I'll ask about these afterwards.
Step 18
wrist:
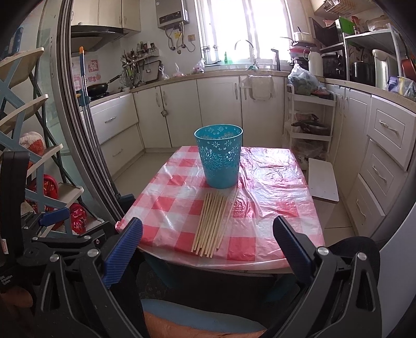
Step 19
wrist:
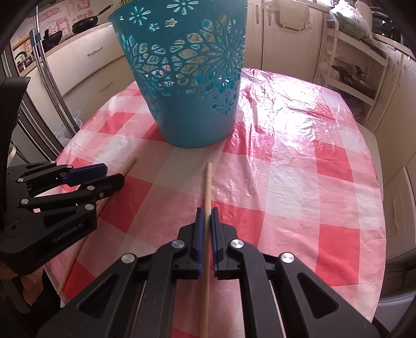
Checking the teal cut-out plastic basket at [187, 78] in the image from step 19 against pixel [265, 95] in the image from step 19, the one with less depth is the teal cut-out plastic basket at [187, 78] in the image from step 19.
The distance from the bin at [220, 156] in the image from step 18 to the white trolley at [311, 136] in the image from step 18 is 1.00 meters.
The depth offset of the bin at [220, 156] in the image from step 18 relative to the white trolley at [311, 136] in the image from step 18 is -0.60 meters.
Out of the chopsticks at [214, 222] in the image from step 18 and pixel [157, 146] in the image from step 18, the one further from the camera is pixel [157, 146] in the image from step 18.
